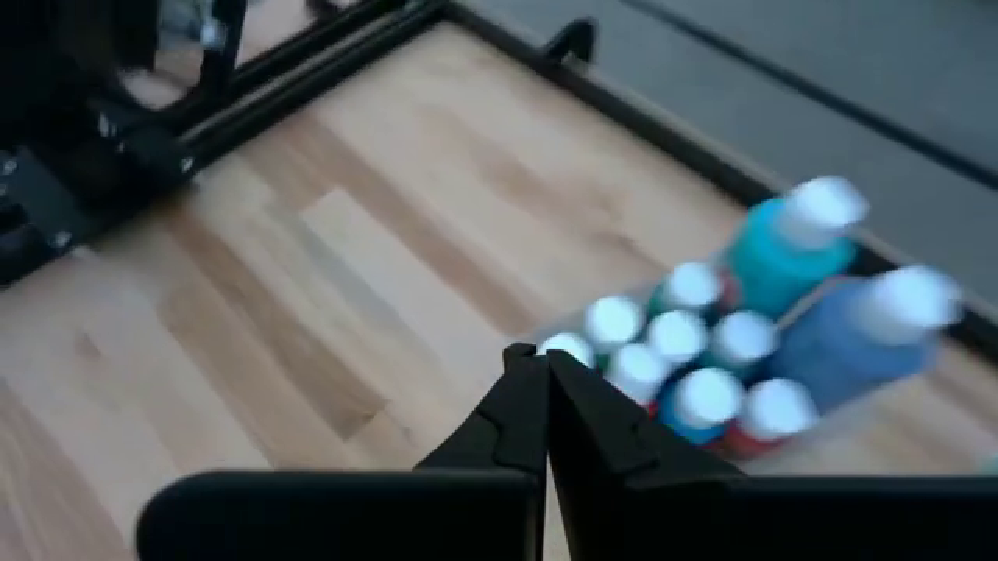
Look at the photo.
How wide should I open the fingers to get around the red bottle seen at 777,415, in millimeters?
29 millimeters
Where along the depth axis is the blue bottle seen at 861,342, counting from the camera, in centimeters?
22 centimeters
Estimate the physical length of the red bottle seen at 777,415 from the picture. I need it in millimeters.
49 millimeters
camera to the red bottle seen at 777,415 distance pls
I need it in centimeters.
24 centimeters
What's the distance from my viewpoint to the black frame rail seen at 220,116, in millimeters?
470 millimeters
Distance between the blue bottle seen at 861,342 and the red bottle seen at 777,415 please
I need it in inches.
2 inches
